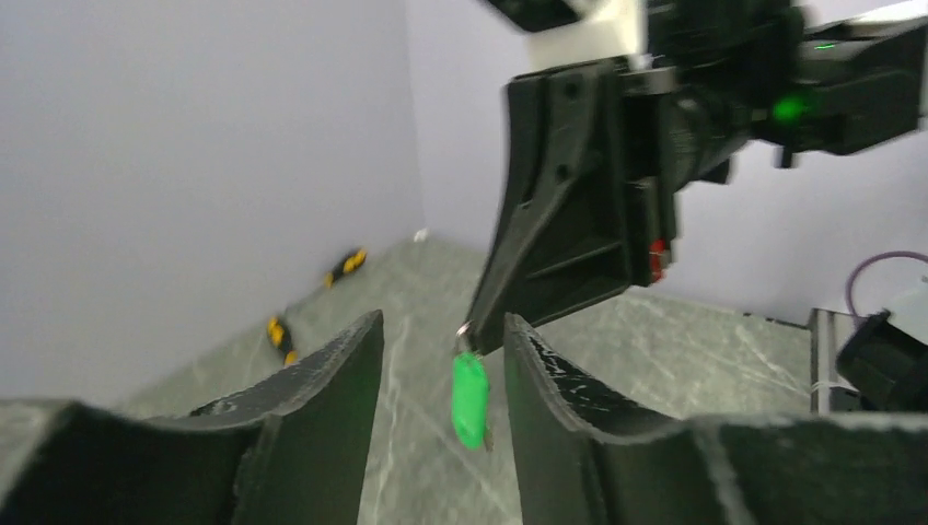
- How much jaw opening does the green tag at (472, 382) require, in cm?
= 1.6
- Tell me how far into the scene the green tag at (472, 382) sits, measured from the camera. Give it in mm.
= 203
